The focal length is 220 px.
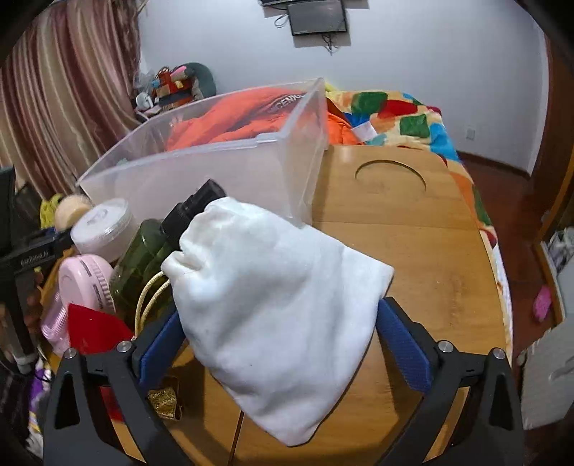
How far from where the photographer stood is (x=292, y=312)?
0.289 feet

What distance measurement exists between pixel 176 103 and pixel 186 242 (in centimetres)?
188.6

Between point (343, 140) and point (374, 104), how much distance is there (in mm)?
550

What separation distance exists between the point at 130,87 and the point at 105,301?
228.3 cm

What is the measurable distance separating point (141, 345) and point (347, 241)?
134 millimetres

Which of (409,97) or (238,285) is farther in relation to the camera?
(409,97)

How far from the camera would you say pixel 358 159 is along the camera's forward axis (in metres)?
0.212

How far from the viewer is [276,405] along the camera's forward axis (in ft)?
0.250

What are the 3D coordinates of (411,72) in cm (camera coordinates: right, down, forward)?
(94.2, -121.2, 106.5)

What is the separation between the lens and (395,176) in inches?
7.35

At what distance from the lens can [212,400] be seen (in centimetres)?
9.1

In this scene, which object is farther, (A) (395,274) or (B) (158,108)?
(B) (158,108)

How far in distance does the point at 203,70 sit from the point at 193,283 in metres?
2.023

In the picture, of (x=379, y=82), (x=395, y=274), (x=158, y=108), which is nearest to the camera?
(x=395, y=274)

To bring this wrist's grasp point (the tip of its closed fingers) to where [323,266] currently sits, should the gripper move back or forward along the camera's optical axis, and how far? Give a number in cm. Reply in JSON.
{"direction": "back", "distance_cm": 2.8}

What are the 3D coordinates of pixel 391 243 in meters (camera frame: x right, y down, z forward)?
(0.075, 0.003, 0.140)

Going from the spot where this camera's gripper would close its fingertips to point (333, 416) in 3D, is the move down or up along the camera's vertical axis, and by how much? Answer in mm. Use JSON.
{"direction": "down", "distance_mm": 50}

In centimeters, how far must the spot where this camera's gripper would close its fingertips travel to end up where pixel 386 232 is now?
8.5

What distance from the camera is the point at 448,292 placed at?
0.352 ft

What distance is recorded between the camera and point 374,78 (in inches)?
47.91

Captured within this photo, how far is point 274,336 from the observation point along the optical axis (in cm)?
8.3

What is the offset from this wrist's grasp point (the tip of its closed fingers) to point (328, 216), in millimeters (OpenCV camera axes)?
(34, -53, 37)

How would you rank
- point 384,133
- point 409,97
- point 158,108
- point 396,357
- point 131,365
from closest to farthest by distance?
point 131,365
point 396,357
point 384,133
point 409,97
point 158,108

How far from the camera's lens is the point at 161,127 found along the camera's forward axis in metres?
0.259

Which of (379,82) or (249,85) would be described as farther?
(249,85)

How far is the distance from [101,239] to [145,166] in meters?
0.068

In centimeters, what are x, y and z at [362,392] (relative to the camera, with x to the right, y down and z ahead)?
(4.0, 7.7, 8.5)
